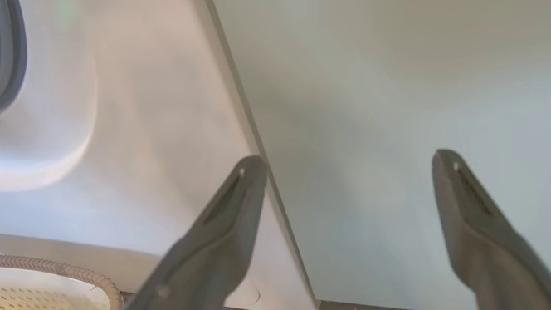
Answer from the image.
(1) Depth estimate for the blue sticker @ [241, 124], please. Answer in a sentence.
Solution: I don't see the blue sticker anywhere in the frame.
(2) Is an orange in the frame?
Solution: No
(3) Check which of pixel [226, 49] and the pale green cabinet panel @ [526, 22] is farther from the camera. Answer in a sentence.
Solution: It's pixel [226, 49].
